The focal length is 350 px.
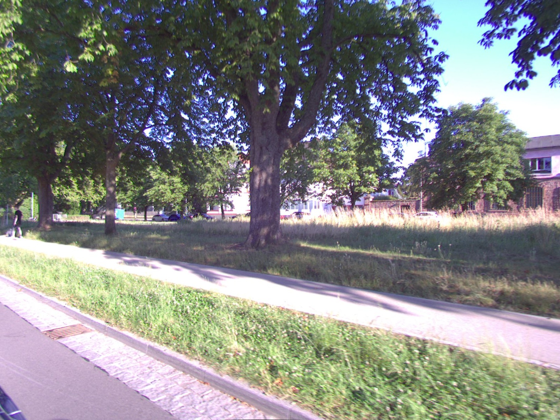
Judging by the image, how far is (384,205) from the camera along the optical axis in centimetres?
4948

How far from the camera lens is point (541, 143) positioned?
4157 centimetres

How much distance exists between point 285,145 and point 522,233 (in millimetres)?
11010

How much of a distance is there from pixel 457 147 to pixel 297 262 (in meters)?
24.0

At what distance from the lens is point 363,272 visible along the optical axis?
7662 millimetres

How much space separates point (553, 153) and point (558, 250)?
1270 inches

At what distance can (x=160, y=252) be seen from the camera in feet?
41.8

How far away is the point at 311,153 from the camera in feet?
57.6

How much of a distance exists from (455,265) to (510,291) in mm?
2578

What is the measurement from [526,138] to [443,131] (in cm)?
2235

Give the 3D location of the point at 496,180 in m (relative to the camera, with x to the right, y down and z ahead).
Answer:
(15.82, -2.12, 26.47)

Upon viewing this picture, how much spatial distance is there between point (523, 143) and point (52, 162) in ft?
117

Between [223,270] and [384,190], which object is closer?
[223,270]

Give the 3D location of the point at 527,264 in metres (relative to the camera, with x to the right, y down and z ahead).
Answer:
(6.13, 1.31, 9.00)

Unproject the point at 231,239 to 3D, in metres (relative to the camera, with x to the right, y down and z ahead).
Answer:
(-2.51, 1.45, 17.73)

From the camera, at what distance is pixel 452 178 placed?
96.0ft

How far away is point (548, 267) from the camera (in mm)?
8249

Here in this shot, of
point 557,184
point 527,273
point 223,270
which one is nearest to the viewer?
point 527,273

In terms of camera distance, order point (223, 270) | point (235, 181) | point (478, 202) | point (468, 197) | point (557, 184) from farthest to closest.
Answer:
point (235, 181)
point (557, 184)
point (478, 202)
point (468, 197)
point (223, 270)

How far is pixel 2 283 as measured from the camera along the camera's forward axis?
8140 mm

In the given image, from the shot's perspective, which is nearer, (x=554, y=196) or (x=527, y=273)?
(x=527, y=273)

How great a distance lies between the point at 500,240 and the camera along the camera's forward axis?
1339 cm

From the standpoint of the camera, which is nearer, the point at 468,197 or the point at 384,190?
the point at 468,197
